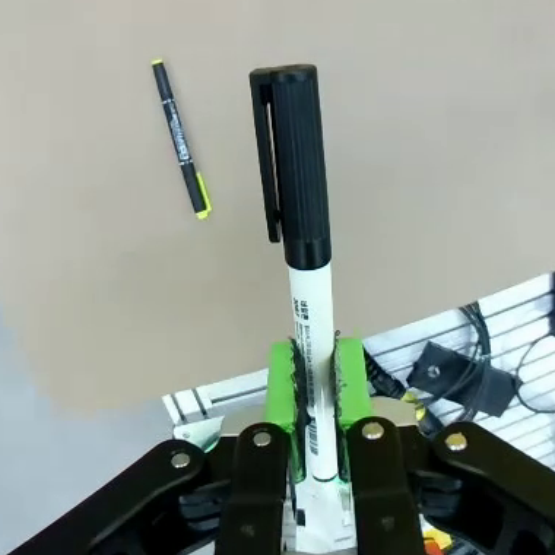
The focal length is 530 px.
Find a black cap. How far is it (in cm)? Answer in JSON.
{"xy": [285, 92], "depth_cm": 11.1}
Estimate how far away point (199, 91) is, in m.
0.42
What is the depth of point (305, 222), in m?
0.12
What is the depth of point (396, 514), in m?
0.08
